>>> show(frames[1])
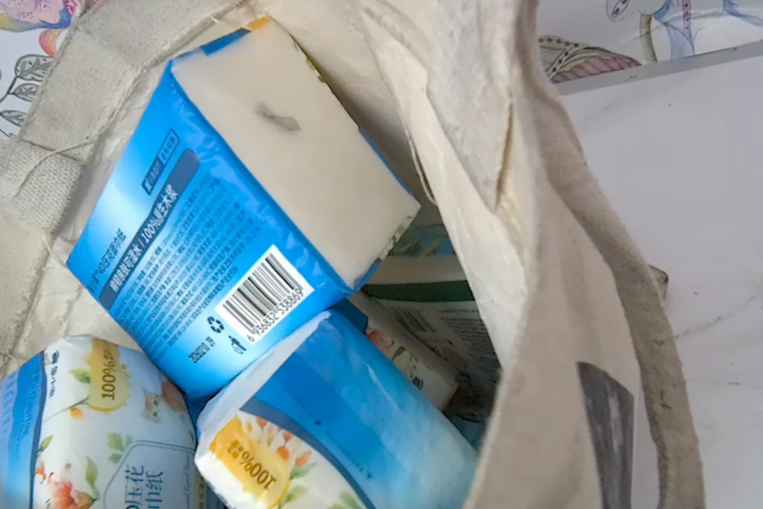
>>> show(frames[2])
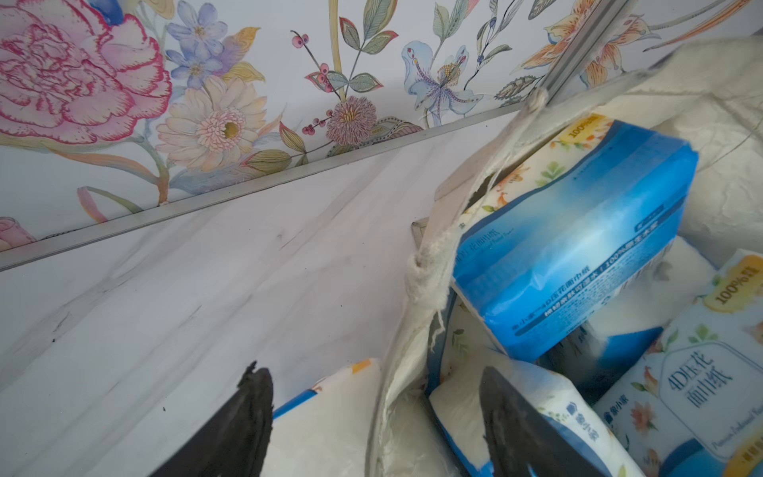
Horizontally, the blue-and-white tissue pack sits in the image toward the right.
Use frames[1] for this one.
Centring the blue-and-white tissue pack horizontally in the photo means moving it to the right.
